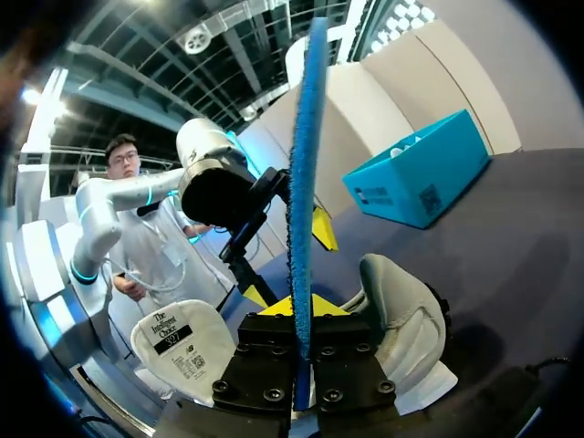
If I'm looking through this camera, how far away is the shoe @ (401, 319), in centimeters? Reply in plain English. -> That's 8.2 cm.
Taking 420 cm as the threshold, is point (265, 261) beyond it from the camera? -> No
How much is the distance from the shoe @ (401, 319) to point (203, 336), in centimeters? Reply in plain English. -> The distance is about 13.6 cm.
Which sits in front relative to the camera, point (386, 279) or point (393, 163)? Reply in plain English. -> That's point (386, 279).
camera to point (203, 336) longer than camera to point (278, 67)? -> No
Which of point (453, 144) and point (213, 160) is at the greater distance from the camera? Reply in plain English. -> Point (453, 144) is deeper.
